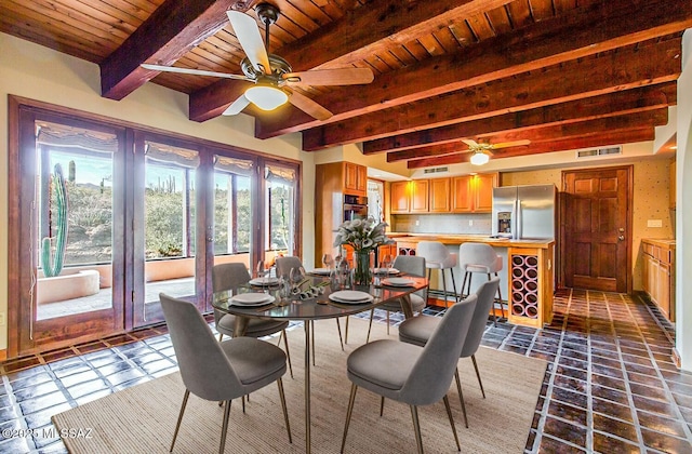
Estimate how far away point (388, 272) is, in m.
2.740
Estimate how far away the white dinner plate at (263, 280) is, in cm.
235.0
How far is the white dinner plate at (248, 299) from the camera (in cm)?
183.2
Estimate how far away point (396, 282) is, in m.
2.305
